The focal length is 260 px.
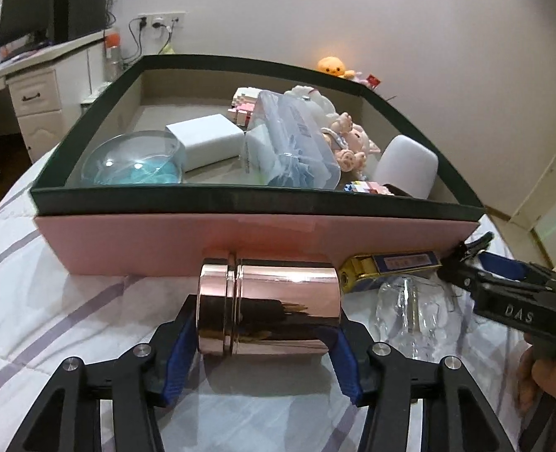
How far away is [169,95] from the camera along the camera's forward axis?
24.4 centimetres

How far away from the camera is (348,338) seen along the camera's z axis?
0.276ft

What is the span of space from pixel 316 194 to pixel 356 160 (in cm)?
10.6

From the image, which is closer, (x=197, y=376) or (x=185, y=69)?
(x=197, y=376)

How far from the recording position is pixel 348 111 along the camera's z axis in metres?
0.305

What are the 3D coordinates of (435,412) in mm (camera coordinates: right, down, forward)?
(50, 56, 52)

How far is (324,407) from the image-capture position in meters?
0.094

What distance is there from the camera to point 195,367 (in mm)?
95

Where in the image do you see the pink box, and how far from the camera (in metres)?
(190, 244), 0.106 metres

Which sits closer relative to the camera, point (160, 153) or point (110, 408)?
point (110, 408)

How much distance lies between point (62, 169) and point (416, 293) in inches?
8.27

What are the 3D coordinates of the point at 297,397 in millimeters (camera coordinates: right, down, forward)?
(10, 76, 95)

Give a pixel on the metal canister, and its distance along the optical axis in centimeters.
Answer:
[269, 308], 8.7 centimeters

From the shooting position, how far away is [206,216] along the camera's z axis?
96mm

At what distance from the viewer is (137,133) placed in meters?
0.149

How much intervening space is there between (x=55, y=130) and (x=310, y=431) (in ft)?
3.983

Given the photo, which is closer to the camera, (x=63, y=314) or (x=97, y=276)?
(x=63, y=314)

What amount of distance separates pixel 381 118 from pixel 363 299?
224 millimetres

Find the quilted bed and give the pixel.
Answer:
(70,314)

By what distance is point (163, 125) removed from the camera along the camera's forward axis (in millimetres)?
209
